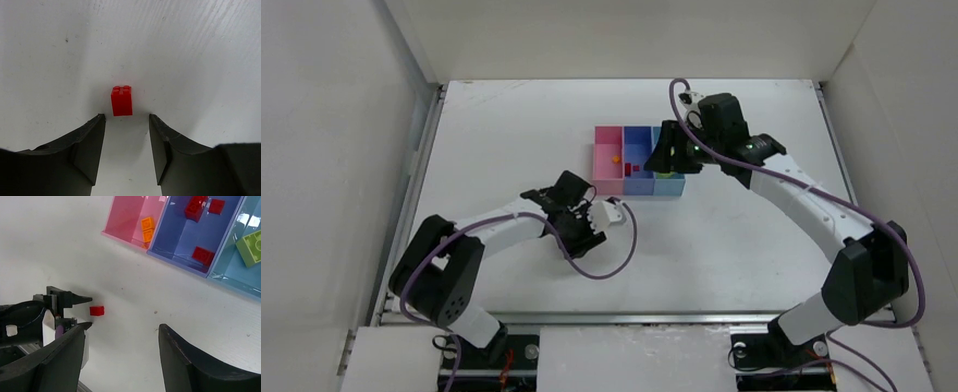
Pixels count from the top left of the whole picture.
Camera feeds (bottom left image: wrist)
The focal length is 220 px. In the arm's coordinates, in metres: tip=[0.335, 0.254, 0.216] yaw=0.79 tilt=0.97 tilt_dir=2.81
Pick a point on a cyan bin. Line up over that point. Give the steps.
Cyan bin: pixel (252, 279)
Spot straight below the gripper: (199, 309)
Gap right in the image ≈ 0.065 m
Gap up in the image ≈ 0.039 m
Image right, in the arm's axes = (cos(yaw), sin(yaw)) = (cos(0.79), sin(0.79)) = (0.704, 0.710)
Image up, in the arm's axes = (-sin(yaw), cos(yaw)) = (-0.710, 0.704)
Move = gap right · image right + gap up · image up = 0.065 · (0.704, 0.710) + 0.039 · (-0.710, 0.704) = (0.018, 0.074) m
Goal = tip + move = (0.335, 0.254) + (0.018, 0.074) = (0.353, 0.328) m
Distance to move = √(0.018² + 0.074²) = 0.076 m
Lined up before moving (within 0.02 m)? 0.076 ≥ 0.02, so no
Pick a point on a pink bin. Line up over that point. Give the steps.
Pink bin: pixel (133, 196)
Spot straight below the gripper: (199, 309)
Gap right in the image ≈ -0.078 m
Gap up in the image ≈ 0.158 m
Image right, in the arm's axes = (cos(yaw), sin(yaw)) = (cos(0.79), sin(0.79)) = (0.704, 0.710)
Image up, in the arm's axes = (-sin(yaw), cos(yaw)) = (-0.710, 0.704)
Move = gap right · image right + gap up · image up = -0.078 · (0.704, 0.710) + 0.158 · (-0.710, 0.704) = (-0.167, 0.056) m
Goal = tip + move = (0.335, 0.254) + (-0.167, 0.056) = (0.168, 0.310) m
Distance to move = √((-0.167)² + 0.056²) = 0.176 m
Lined up before moving (within 0.02 m)? 0.176 ≥ 0.02, so no
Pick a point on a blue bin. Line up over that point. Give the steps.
Blue bin: pixel (181, 231)
Spot straight below the gripper: (199, 309)
Gap right in the image ≈ -0.019 m
Gap up in the image ≈ 0.108 m
Image right, in the arm's axes = (cos(yaw), sin(yaw)) = (cos(0.79), sin(0.79)) = (0.704, 0.710)
Image up, in the arm's axes = (-sin(yaw), cos(yaw)) = (-0.710, 0.704)
Move = gap right · image right + gap up · image up = -0.019 · (0.704, 0.710) + 0.108 · (-0.710, 0.704) = (-0.090, 0.063) m
Goal = tip + move = (0.335, 0.254) + (-0.090, 0.063) = (0.245, 0.317) m
Distance to move = √((-0.090)² + 0.063²) = 0.110 m
Lined up before moving (within 0.02 m)? 0.110 ≥ 0.02, so no
